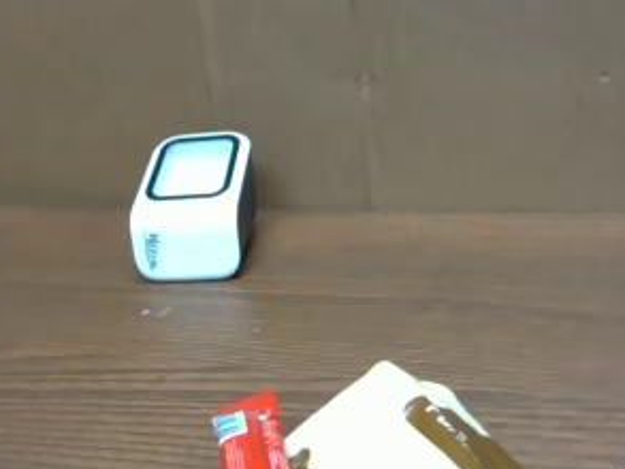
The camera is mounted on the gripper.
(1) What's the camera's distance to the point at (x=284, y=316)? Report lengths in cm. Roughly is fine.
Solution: 49
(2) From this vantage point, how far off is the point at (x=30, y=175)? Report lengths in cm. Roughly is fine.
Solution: 77
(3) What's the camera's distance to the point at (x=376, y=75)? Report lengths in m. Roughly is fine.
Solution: 0.60
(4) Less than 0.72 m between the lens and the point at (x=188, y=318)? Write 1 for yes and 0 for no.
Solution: 1
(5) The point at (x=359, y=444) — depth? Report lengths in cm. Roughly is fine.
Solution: 29
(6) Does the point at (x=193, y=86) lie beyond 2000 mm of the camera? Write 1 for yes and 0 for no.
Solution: 0
